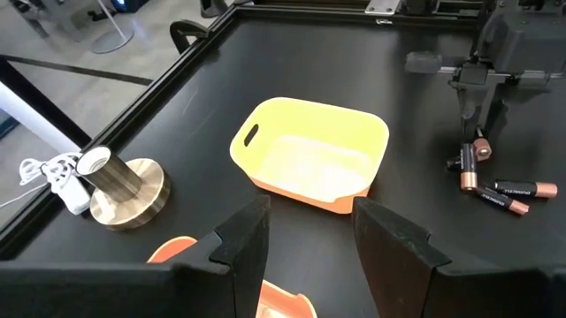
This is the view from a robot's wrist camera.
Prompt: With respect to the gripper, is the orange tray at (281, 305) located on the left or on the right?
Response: Left

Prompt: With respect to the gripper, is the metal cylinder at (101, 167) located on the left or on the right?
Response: Left

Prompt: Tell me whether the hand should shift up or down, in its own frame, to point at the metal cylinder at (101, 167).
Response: Down

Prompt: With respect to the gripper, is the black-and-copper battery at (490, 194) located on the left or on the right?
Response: Right

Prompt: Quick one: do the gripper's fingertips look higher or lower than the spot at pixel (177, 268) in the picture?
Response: Higher

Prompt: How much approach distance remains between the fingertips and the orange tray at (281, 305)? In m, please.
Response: 0.11 m

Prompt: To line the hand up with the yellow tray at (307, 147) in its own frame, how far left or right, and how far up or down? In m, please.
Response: Right: 0.02 m; down: 0.05 m

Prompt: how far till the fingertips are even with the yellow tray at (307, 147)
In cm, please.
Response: 27 cm

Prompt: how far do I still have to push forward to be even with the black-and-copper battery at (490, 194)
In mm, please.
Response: 168 mm

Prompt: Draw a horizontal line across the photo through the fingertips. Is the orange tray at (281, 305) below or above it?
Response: Below

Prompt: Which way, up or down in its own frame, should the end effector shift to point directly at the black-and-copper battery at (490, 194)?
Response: Down

